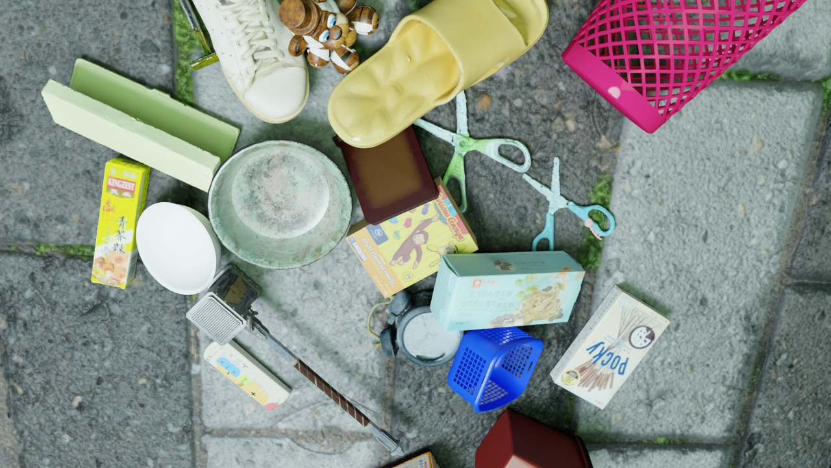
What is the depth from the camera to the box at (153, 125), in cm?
65.2
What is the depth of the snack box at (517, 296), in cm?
69.7
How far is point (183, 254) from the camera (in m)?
0.669
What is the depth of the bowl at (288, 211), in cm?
67.6
